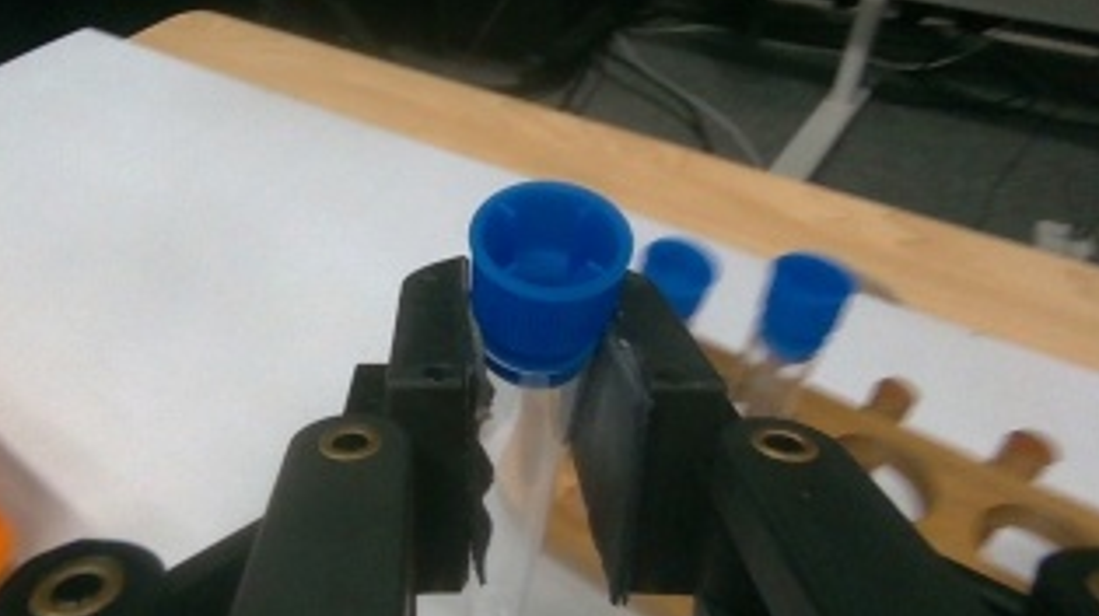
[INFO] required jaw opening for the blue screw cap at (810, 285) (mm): 14
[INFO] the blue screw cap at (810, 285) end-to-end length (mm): 21
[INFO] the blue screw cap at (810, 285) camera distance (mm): 151
